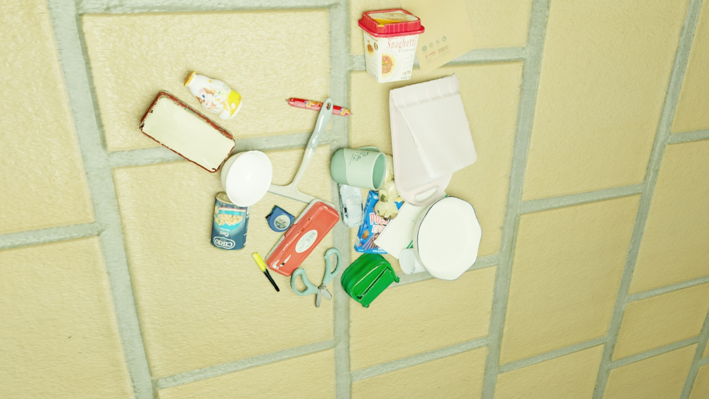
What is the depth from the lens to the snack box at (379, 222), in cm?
124.4
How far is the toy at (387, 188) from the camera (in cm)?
117.7
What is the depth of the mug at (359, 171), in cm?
112.4
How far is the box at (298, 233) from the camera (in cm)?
117.7
